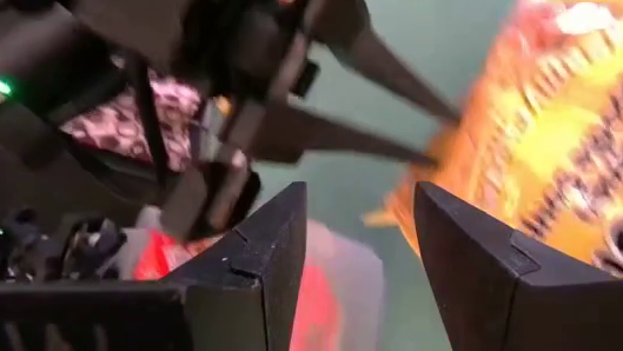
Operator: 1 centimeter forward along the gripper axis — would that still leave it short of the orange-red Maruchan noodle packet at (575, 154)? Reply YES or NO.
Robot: YES
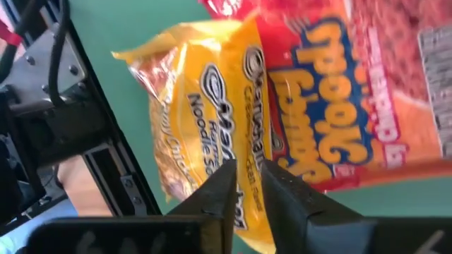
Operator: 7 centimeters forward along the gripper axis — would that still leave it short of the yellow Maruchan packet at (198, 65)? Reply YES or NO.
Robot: NO
